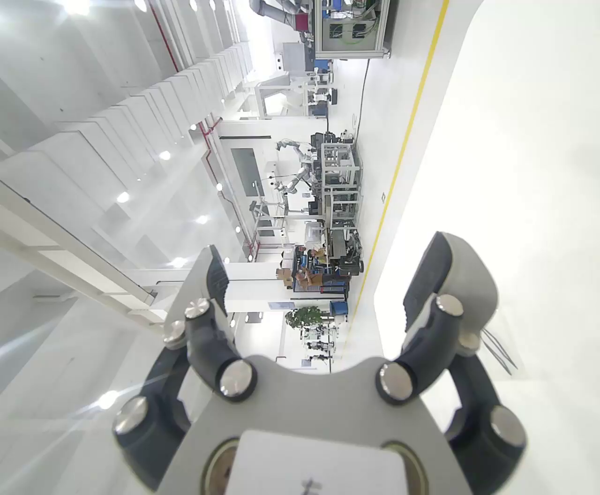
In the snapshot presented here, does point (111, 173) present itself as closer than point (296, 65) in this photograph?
Yes

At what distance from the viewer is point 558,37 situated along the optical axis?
8.58 inches

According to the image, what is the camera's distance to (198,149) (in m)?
5.55

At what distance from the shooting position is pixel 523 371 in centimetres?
26.2

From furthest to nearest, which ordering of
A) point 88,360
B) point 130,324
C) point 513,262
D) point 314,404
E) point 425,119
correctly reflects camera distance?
1. point 130,324
2. point 88,360
3. point 425,119
4. point 513,262
5. point 314,404

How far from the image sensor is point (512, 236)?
27.8cm

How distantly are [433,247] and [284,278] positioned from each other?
5572 millimetres

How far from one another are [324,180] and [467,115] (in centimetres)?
406.1

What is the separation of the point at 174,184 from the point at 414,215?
18.888 feet

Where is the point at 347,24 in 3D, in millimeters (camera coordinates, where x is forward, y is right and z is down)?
(2475, 344, -2456)

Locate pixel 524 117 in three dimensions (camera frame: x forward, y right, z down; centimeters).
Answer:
(26.0, 25.8, -14.2)

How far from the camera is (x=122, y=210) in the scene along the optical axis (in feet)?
13.09

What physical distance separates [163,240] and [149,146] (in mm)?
2758

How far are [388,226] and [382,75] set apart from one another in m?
2.11

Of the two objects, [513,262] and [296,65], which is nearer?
[513,262]

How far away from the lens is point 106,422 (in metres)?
3.82

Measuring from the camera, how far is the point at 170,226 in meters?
5.22

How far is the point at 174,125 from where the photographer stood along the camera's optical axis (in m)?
3.48

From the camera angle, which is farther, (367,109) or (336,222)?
(336,222)

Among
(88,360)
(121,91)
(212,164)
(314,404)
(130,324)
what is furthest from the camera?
(212,164)

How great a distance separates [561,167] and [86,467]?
257.21 inches

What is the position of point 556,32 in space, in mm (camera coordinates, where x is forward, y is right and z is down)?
(220, 256, -215)

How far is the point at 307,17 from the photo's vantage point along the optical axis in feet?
8.62
